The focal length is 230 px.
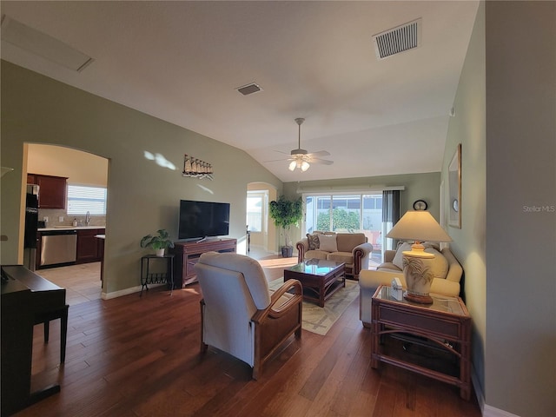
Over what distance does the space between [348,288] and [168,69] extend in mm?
4271

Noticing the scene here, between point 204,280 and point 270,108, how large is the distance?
2.73 m

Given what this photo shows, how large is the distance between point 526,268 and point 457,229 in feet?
4.94

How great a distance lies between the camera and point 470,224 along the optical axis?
6.79ft

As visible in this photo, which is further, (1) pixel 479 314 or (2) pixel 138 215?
(2) pixel 138 215

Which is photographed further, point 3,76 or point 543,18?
point 3,76

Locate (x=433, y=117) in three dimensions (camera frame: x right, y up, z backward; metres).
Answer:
(2.66, 1.55, -3.93)

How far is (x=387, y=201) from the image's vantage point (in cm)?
607

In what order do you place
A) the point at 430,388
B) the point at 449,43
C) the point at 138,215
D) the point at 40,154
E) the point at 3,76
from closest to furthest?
the point at 430,388 → the point at 449,43 → the point at 3,76 → the point at 138,215 → the point at 40,154

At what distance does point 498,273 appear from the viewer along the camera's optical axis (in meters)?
1.52

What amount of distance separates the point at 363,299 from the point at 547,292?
158 cm

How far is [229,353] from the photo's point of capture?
80.4 inches

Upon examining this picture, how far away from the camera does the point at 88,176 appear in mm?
6012

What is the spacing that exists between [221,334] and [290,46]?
2782mm

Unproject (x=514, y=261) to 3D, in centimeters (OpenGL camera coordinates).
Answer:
(152, -34, -148)

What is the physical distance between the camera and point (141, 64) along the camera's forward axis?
2.55 m

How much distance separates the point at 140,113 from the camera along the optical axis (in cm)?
381

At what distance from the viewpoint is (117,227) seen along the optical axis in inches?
141

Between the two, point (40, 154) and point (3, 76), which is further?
point (40, 154)

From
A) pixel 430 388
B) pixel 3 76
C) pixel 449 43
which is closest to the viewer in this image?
pixel 430 388

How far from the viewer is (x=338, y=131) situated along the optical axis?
15.3 feet

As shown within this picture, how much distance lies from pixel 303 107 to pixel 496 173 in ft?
8.62

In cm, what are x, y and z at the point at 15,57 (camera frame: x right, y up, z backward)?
(-288, 165, -252)
